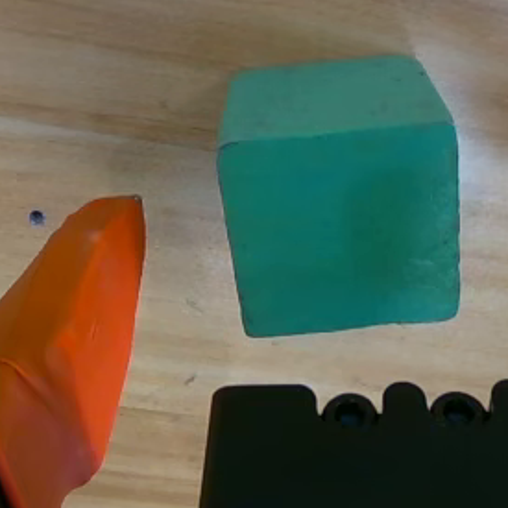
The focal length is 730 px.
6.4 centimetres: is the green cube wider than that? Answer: nope
